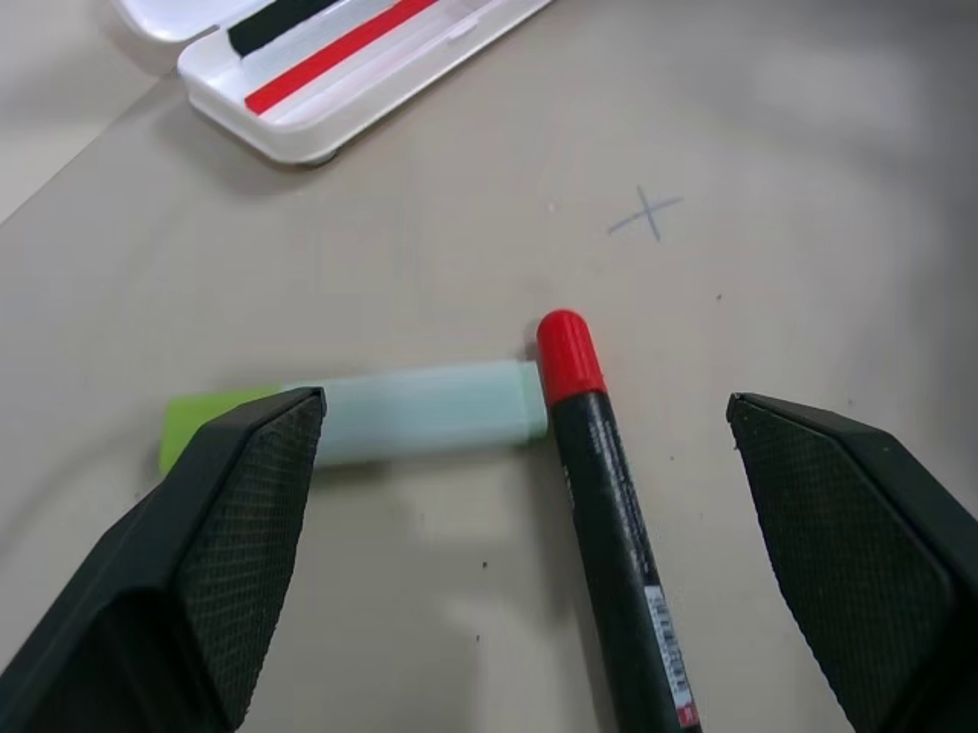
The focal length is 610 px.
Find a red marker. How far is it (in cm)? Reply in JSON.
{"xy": [639, 648], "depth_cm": 13.3}
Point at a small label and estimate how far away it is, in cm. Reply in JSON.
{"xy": [674, 665], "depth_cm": 13.2}
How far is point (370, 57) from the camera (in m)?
0.249
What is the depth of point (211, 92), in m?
0.235
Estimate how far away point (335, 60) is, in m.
0.250
